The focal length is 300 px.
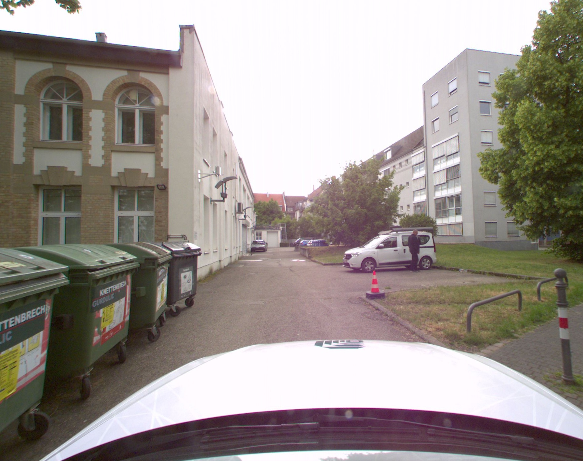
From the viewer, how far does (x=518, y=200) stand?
14.3 metres

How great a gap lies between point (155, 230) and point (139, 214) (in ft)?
2.60

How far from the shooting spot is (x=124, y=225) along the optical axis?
37.4 ft

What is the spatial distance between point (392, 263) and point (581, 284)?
6690 mm

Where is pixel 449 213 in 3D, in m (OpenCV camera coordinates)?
(17.50, -1.84, 30.69)

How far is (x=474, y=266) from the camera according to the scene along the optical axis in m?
12.6

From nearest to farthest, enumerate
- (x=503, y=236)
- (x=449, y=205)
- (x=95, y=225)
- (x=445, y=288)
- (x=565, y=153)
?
(x=445, y=288) < (x=95, y=225) < (x=565, y=153) < (x=503, y=236) < (x=449, y=205)

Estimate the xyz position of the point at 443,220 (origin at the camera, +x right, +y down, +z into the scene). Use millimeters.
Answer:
(17306, -1083, 31548)

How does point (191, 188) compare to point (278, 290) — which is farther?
point (191, 188)

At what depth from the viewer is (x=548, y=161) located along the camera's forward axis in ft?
38.1

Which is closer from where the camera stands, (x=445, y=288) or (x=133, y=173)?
(x=445, y=288)

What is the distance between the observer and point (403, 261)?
41.8ft

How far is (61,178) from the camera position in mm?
10521

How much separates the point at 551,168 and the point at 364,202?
42.6 ft

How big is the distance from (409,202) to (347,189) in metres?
15.9

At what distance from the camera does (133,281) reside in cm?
430

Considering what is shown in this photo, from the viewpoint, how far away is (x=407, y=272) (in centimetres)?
1233

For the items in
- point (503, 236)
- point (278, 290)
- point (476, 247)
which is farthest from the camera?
point (503, 236)

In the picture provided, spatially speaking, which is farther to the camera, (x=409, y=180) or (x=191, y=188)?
(x=409, y=180)

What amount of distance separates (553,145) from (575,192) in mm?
2256

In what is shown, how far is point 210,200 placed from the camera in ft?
44.4

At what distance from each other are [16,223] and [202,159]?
569cm

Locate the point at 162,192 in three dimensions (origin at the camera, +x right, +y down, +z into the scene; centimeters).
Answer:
(-422, -126, 1078)
